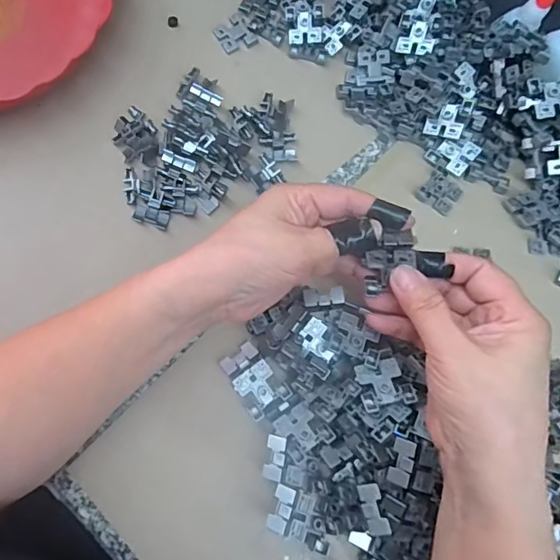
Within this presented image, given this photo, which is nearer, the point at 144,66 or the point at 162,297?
the point at 162,297

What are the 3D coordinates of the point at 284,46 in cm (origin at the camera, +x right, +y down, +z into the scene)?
(0.2, -20.4, 42.3)

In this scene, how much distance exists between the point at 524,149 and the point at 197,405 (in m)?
0.323

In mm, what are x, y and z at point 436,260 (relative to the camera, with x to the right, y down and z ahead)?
(86, -14, 311)

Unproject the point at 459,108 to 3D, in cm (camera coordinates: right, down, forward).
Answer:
(13.7, -13.8, 41.5)

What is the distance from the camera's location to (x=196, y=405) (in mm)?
359

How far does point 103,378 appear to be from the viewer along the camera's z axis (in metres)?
0.291

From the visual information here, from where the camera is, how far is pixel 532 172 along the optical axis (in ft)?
1.386

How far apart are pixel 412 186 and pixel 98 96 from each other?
26.7 cm

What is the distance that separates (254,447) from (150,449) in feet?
0.236

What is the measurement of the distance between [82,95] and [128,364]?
0.759 feet

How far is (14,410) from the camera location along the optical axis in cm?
27.4

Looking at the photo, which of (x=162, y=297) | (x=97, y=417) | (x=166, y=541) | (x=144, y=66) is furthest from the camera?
(x=144, y=66)

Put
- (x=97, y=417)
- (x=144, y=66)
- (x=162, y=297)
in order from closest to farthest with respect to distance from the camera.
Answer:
(x=162, y=297) < (x=97, y=417) < (x=144, y=66)

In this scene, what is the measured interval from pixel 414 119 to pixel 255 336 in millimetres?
218

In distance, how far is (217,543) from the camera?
351mm

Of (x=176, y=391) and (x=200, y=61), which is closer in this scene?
(x=176, y=391)

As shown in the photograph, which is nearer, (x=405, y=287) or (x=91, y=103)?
(x=405, y=287)

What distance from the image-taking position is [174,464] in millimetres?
352

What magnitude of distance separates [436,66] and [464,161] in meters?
0.079

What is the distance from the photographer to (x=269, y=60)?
421 millimetres

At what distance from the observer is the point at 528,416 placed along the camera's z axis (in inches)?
10.79

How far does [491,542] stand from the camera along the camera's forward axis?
11.26 inches
